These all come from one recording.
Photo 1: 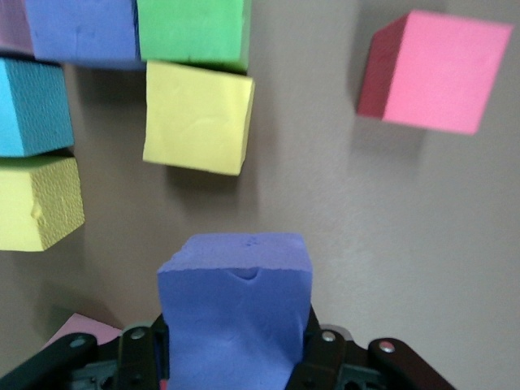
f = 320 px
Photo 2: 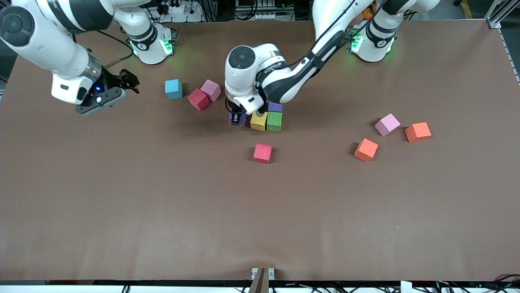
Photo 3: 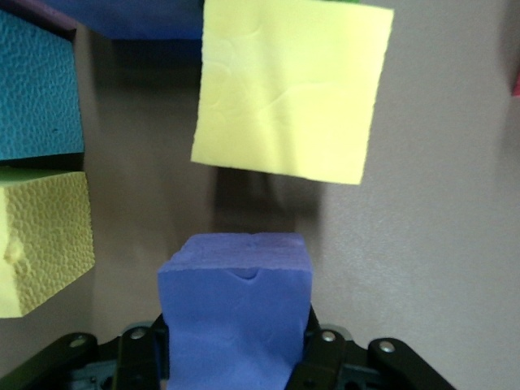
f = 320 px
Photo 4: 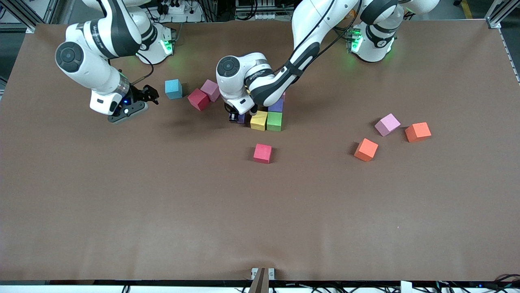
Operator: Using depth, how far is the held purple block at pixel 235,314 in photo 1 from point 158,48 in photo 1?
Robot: roughly 15.2 cm
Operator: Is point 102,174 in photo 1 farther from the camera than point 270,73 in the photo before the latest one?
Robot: yep
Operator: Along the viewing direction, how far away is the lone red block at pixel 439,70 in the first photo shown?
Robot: roughly 18.1 cm
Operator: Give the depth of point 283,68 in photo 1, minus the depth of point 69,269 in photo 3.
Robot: 7.1 cm
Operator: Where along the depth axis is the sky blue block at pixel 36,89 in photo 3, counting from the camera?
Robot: roughly 14.3 cm
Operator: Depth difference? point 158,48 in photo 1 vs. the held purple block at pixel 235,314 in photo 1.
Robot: roughly 6.3 cm
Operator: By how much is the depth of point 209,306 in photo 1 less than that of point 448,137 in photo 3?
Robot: 4.7 cm
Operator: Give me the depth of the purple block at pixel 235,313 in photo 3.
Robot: roughly 11.6 cm
